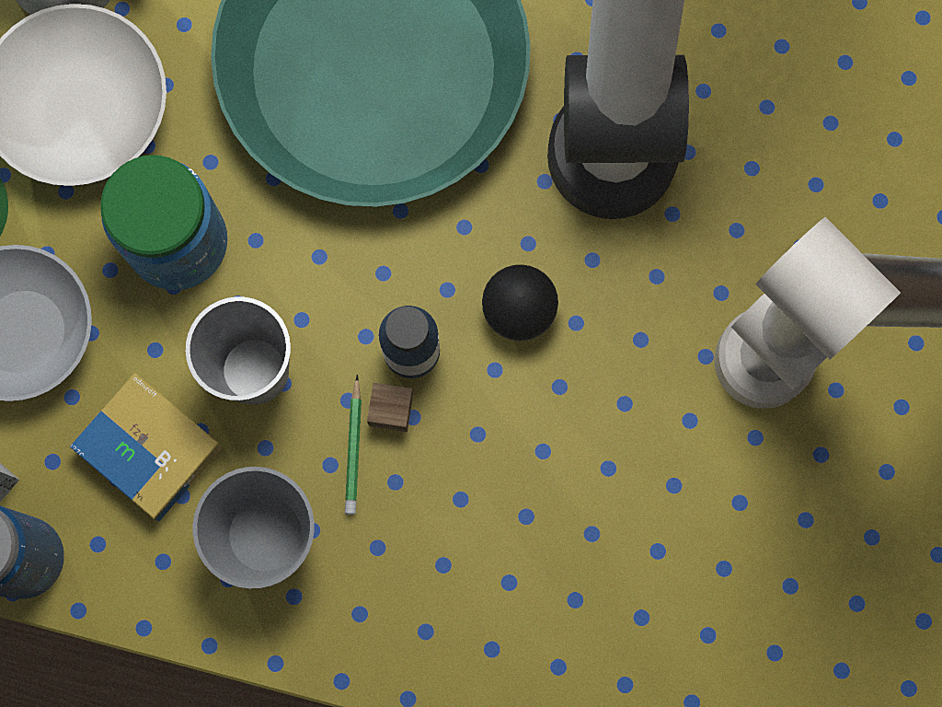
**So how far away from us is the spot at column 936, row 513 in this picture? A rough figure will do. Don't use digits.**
One hundred thirty-nine centimetres

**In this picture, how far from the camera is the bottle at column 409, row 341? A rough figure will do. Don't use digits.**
One hundred thirty-one centimetres

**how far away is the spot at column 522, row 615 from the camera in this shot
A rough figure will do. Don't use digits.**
One hundred thirty-eight centimetres

